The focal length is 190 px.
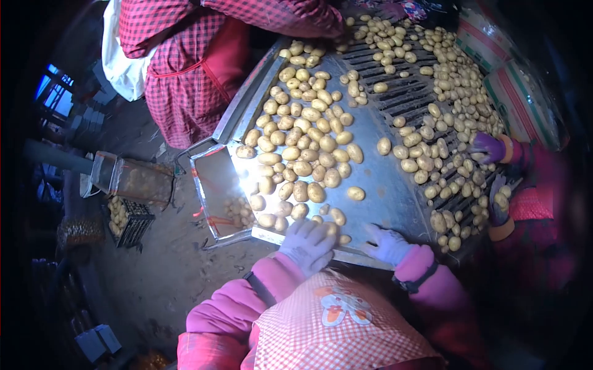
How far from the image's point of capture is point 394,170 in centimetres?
48.0

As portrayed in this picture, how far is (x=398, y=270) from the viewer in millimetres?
329

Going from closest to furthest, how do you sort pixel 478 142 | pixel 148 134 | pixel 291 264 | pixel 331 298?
pixel 331 298 → pixel 291 264 → pixel 478 142 → pixel 148 134

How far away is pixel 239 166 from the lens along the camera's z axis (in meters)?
0.468

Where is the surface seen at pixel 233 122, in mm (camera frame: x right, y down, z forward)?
(-209, -202, 468)

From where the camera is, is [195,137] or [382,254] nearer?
[382,254]

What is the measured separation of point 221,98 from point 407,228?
2.081 feet

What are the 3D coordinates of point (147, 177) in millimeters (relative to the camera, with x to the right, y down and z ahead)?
(-1065, -115, 911)

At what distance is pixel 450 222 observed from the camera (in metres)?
0.438

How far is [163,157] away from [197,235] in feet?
2.386

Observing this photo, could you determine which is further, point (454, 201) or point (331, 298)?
point (454, 201)

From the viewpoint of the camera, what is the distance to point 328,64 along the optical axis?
497 mm

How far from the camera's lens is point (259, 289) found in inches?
12.09

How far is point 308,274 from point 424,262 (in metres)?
0.233

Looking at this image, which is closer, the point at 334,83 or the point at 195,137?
the point at 334,83

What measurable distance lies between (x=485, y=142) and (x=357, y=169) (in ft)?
1.552

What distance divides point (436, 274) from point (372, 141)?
1.197 ft

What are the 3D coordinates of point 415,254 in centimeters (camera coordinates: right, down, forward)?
(20.4, 11.4, 31.1)

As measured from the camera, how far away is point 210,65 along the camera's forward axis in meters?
0.333

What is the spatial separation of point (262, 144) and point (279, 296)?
0.352 m

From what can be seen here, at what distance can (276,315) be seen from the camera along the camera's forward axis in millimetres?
237

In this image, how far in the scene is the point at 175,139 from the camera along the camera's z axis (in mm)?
517

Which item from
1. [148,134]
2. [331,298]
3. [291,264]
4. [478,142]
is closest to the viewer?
[331,298]
